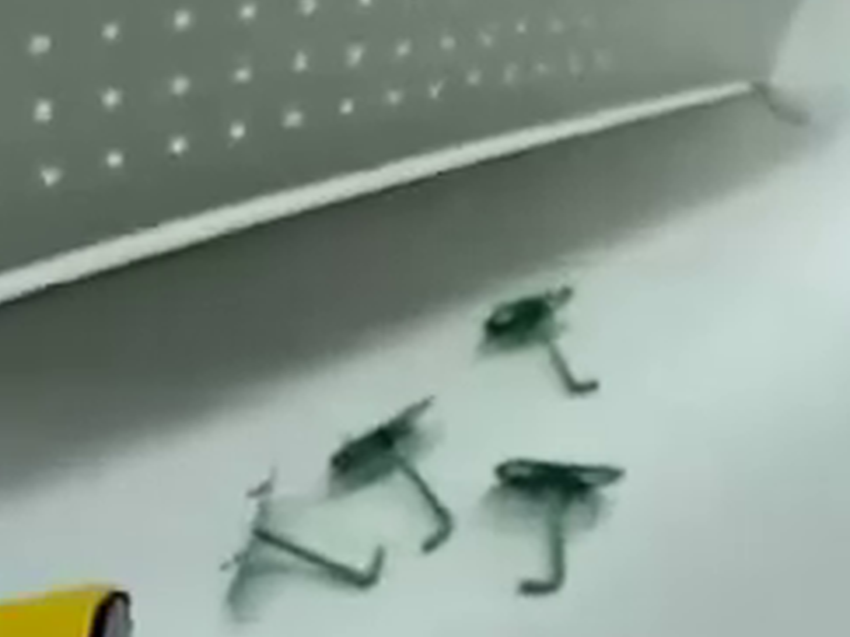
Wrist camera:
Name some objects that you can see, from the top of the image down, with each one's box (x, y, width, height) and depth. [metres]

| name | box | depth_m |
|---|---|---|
| green metal hook | [483, 287, 115, 109] | 0.310 |
| green metal hook | [329, 399, 126, 154] | 0.240 |
| green metal hook | [497, 458, 126, 137] | 0.247 |

